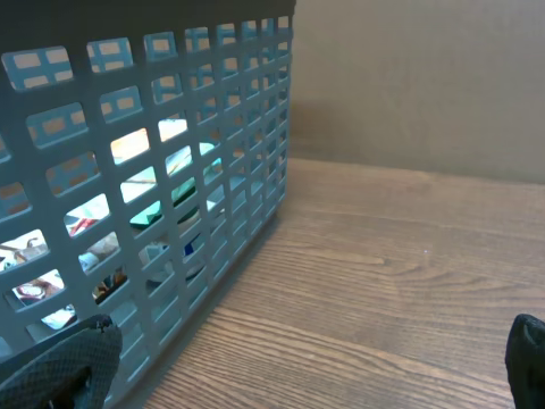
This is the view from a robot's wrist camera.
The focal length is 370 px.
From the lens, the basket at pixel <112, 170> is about 200 mm away.
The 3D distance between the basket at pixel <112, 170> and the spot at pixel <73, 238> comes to 38 mm.
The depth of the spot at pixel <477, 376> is 259 mm.
